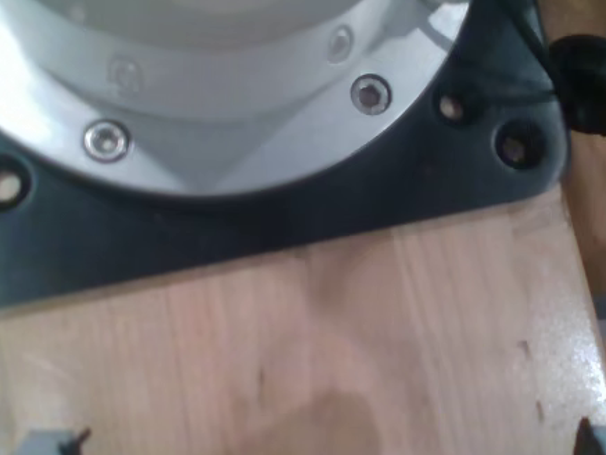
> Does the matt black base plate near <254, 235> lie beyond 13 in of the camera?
no
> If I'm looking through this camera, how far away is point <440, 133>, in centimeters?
I'd estimate 17 cm.
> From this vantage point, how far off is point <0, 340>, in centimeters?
Close to 18 cm.
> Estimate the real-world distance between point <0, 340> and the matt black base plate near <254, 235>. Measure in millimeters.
It comes to 59 mm.
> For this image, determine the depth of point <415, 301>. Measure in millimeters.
191 mm, roughly.
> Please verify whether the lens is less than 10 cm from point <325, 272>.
no
